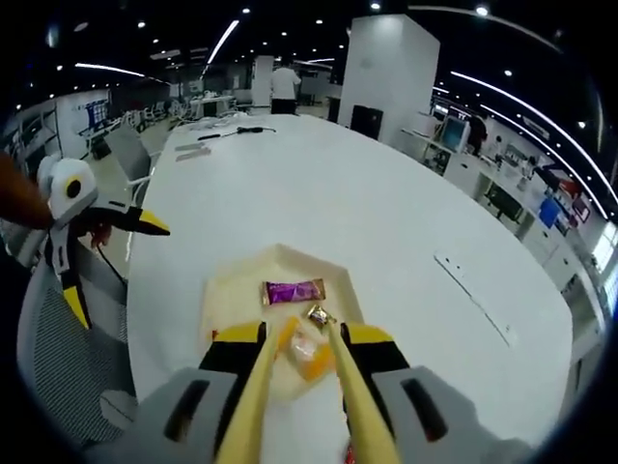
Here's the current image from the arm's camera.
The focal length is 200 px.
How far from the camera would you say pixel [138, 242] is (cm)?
31 centimetres.
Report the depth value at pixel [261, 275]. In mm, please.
298 millimetres.
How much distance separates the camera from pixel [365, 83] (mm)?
2291 millimetres.
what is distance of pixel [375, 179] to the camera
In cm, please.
63 centimetres.
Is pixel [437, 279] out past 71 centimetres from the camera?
Nope.
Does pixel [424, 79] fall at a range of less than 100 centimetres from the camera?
Nope.
